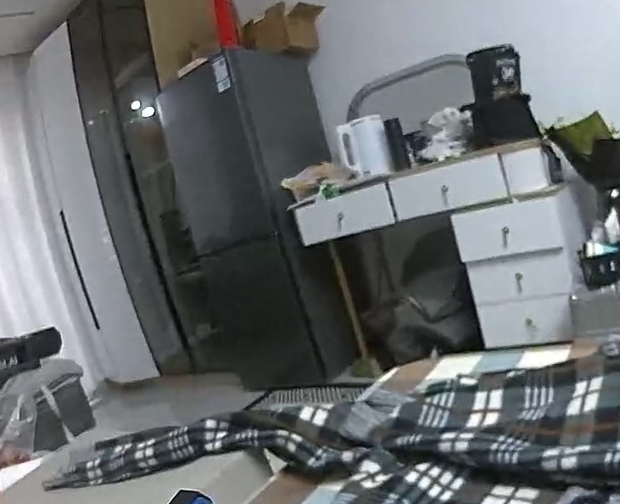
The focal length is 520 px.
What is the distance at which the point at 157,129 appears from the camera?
2.33 metres

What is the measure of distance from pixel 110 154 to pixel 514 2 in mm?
1981

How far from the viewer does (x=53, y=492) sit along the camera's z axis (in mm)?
560

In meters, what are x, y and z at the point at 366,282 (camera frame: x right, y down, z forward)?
(0.233, 0.127, 2.151)

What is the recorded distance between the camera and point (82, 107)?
8.690ft

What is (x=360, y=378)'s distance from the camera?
76.58 inches

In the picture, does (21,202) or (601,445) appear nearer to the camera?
(601,445)

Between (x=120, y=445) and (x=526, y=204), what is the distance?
1259mm

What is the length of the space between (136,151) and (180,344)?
0.97m

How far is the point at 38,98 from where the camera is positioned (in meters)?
2.88

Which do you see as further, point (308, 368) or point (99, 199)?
point (99, 199)

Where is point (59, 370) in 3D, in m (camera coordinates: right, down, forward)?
(-0.908, 0.366, 1.693)

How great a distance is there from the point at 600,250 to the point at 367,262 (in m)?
1.12

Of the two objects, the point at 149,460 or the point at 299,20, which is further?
the point at 299,20

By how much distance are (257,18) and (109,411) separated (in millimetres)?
2091

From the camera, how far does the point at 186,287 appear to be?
2471 mm

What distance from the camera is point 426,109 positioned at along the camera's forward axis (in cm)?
195.9

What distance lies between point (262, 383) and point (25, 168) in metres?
2.10

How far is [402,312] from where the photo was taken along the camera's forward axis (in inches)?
70.95

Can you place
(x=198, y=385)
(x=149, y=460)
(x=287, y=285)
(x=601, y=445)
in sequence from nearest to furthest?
(x=601, y=445) → (x=149, y=460) → (x=287, y=285) → (x=198, y=385)

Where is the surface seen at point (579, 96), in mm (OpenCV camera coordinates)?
(899, -582, 1621)

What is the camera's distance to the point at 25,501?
55.4 cm

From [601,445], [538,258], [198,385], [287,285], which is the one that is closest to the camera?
[601,445]
